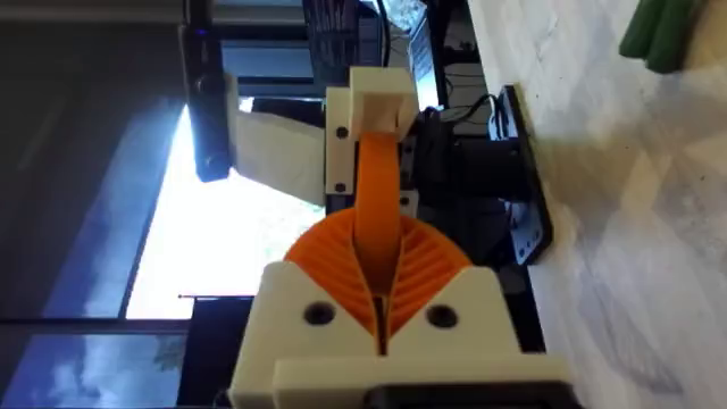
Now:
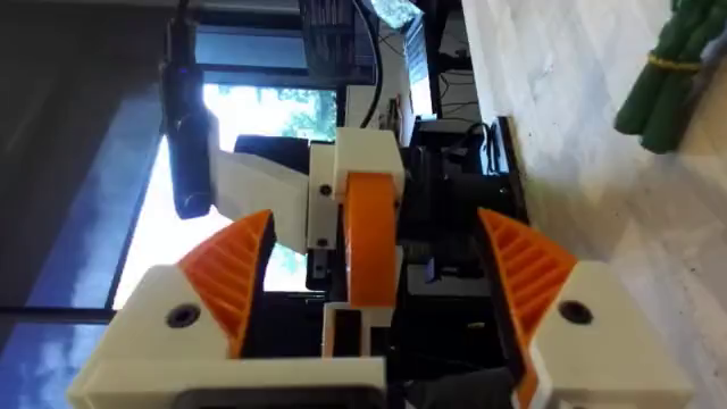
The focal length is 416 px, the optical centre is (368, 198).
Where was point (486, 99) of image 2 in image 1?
[493, 73]
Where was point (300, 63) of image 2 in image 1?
[306, 72]
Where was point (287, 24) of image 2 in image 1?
[294, 36]
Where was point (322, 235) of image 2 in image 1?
[339, 180]
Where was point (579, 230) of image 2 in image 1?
[590, 174]
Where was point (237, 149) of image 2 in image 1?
[255, 109]
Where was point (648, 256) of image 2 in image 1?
[658, 179]
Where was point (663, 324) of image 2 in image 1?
[677, 241]
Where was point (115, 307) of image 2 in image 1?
[128, 316]
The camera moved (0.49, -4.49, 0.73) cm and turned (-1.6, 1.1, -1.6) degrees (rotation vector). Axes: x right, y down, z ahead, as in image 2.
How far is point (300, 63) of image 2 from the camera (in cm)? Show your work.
Match in image 1: (306, 72)
Lens distortion: small
With the camera's turn undone = (306, 72) rotated by (1.6, -1.1, 1.6) degrees = (301, 57)
Disparity in y = 57 - 63 = -6 px, too small to triangulate
Estimated depth ≈ 302.9 cm
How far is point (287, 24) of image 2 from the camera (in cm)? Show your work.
Match in image 1: (294, 36)
Lens distortion: small
With the camera's turn undone = (294, 36) rotated by (1.6, -1.1, 1.6) degrees = (290, 20)
Disparity in y = 20 - 24 = -4 px, too small to triangulate
Estimated depth ≈ 308.1 cm
